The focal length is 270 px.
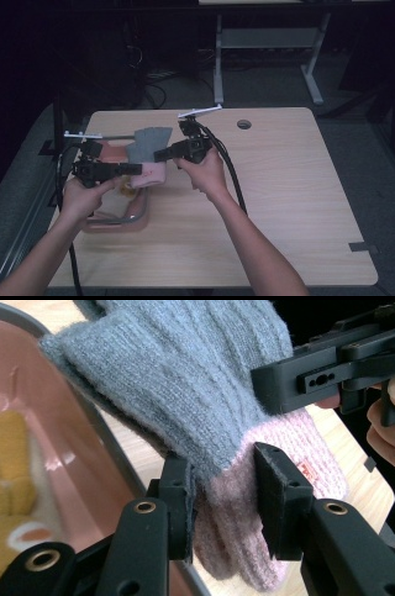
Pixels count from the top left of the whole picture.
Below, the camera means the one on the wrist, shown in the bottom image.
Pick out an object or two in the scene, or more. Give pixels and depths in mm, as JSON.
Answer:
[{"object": "pink cuff", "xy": [229, 504], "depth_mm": 92}]

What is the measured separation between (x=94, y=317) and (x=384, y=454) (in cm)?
19.4

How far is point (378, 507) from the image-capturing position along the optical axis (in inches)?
18.95

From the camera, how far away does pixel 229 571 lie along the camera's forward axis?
3.95 inches

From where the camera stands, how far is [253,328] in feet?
0.405

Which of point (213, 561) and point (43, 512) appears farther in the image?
point (43, 512)

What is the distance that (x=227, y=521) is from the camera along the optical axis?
92mm

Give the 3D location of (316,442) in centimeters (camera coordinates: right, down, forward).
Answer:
(5.1, -0.2, 11.5)

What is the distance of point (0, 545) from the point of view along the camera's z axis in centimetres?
15.2

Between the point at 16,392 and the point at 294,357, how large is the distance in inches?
9.09

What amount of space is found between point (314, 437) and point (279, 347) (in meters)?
0.047

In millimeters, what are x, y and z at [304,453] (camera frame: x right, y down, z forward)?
(43, 2, 108)

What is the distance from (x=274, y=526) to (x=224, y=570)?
3.3 centimetres

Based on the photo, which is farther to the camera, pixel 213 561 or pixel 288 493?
pixel 213 561

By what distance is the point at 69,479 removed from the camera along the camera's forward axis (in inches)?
9.11

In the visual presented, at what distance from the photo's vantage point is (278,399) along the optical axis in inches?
4.79

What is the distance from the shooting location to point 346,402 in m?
0.162

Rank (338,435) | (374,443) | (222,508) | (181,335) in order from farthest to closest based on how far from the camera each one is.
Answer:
(338,435)
(374,443)
(181,335)
(222,508)
